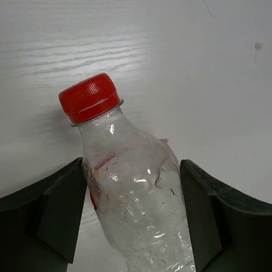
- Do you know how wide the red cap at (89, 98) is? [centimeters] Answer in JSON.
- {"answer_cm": 2.1}
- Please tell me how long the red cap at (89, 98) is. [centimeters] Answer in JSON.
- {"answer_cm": 3.1}
